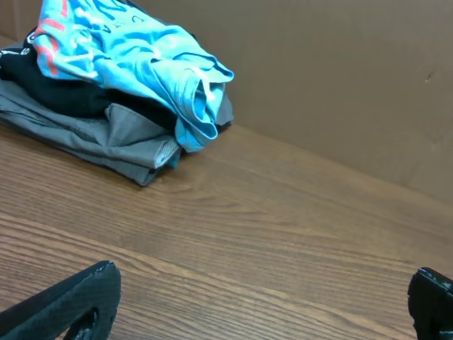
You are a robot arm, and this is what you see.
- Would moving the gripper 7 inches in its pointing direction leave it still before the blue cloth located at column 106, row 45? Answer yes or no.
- Yes.
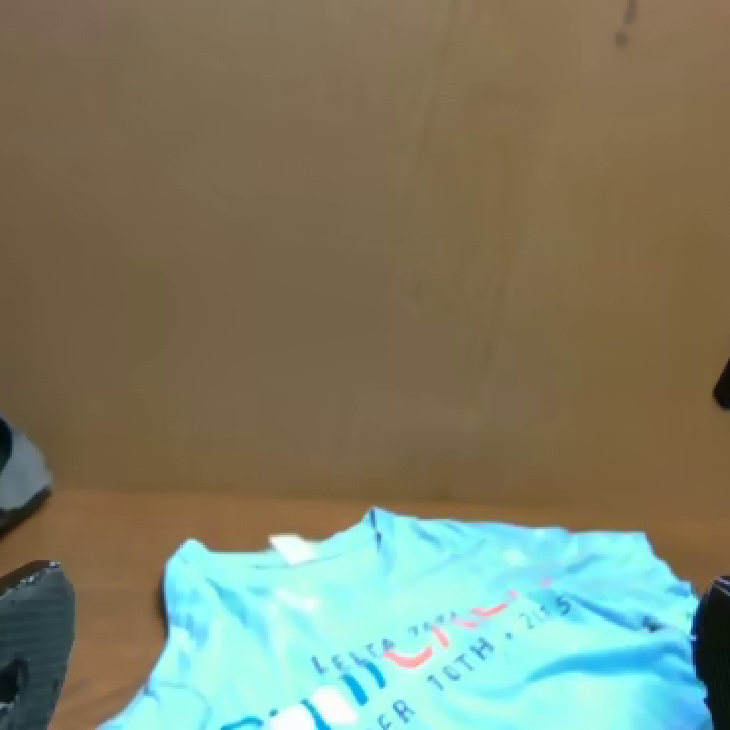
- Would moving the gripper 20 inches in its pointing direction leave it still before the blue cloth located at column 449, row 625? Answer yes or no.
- No.
